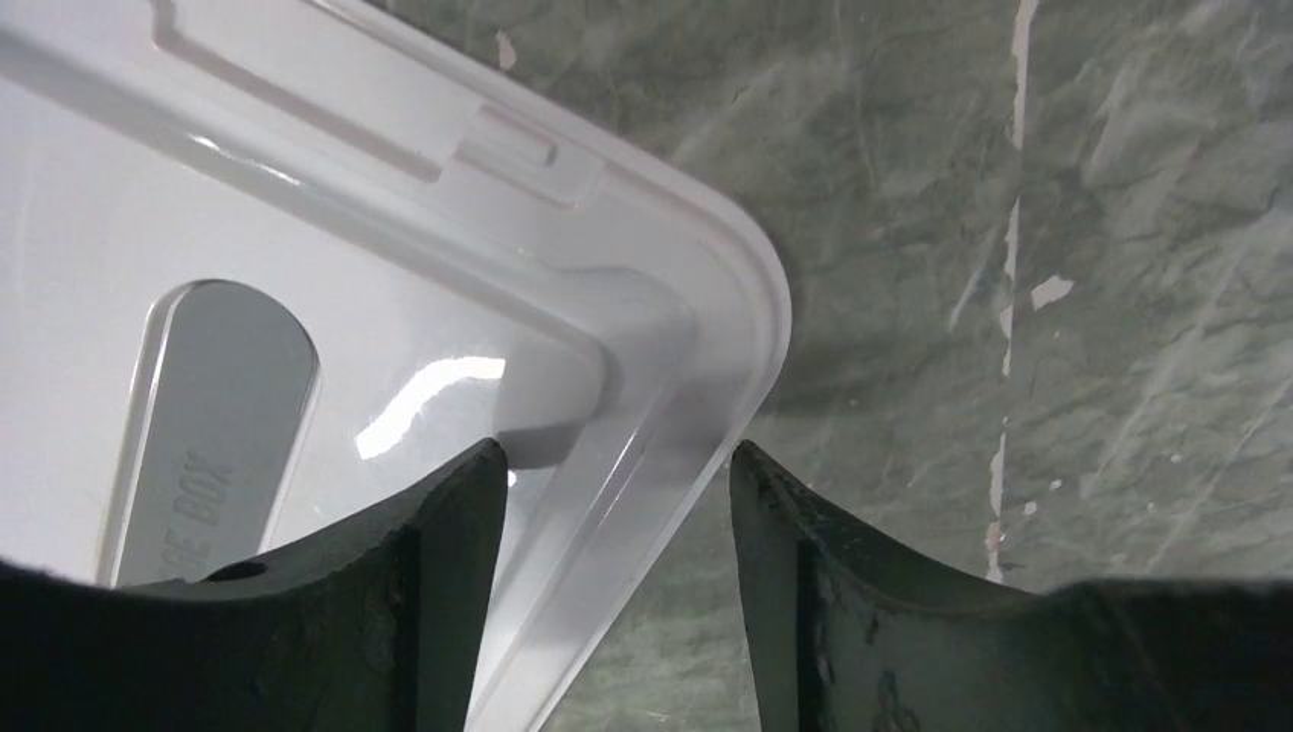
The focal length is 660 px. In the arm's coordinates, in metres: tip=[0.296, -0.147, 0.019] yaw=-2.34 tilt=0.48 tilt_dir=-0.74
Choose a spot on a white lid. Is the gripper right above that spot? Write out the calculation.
White lid: at (531, 290)
Going straight down, the gripper lands at: (621, 419)
Offset right in the image ~ -0.019 m
Offset up in the image ~ 0.034 m
Image right, in the arm's axes = (cos(yaw), sin(yaw)) = (cos(-2.34), sin(-2.34)) = (-0.696, -0.718)
Image up, in the arm's axes = (-sin(yaw), cos(yaw)) = (0.718, -0.696)
Move = offset right * image right + offset up * image up = -0.019 * (-0.696, -0.718) + 0.034 * (0.718, -0.696) = (0.038, -0.010) m
Goal = tip + move = (0.296, -0.147) + (0.038, -0.010) = (0.334, -0.157) m
Length of the move = sqrt(0.038**2 + (-0.010)**2) = 0.039 m
Lined up (within 0.02 m)? 0.039 >= 0.02, so no
